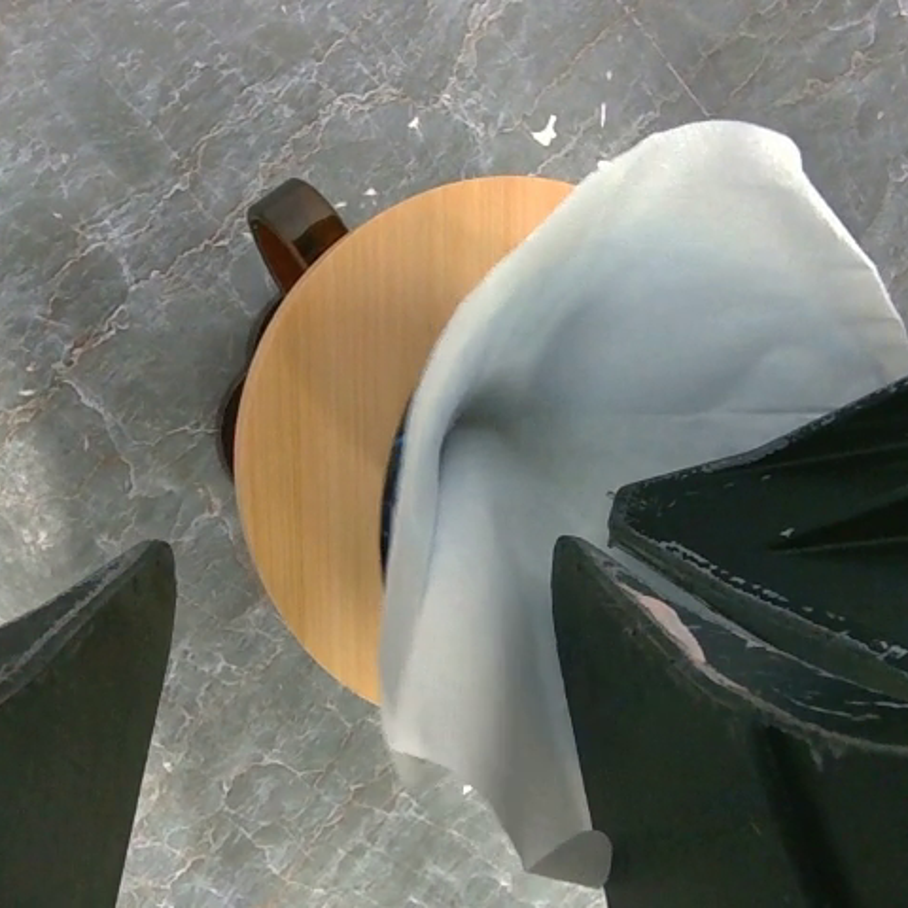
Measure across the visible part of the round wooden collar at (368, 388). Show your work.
Actual span ≈ 9.4 cm
Edge pixels: (282, 617), (444, 186)
Span in pixels = √((444 − 282)² + (617 − 186)²) = 460 px
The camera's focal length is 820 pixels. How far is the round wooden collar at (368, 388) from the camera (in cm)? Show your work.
Distance = focal length × actual span / span in pixels = 820 × 9.4 / 460 = 16.8 cm
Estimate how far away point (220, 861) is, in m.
0.268
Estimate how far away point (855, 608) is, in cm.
11.4
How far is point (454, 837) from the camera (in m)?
0.293
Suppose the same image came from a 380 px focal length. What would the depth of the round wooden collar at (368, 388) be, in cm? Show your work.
Distance = focal length × actual span / span in pixels = 380 × 9.4 / 460 = 7.8 cm
